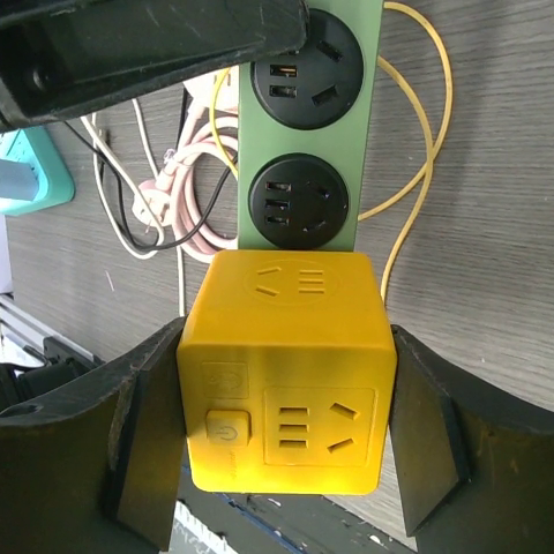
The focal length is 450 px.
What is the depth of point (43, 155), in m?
0.495
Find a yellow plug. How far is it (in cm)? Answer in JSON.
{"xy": [286, 352], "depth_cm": 11.6}
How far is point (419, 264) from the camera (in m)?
0.245
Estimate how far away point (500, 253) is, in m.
0.216
